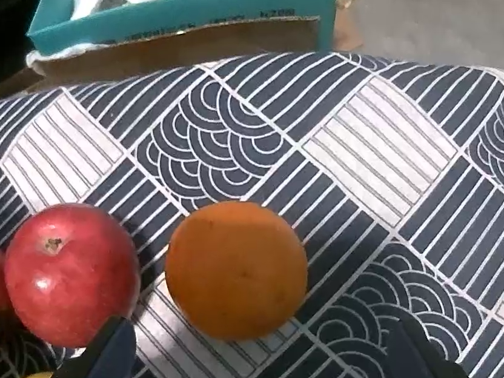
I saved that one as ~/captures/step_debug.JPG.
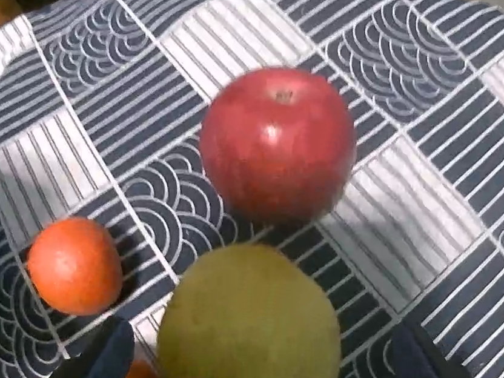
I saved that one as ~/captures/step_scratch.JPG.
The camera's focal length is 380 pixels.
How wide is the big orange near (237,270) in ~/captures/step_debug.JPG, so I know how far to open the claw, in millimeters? 60
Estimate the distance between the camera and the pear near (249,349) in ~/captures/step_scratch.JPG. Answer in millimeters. 110
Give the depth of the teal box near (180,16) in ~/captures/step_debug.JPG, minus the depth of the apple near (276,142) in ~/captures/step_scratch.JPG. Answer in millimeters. 200
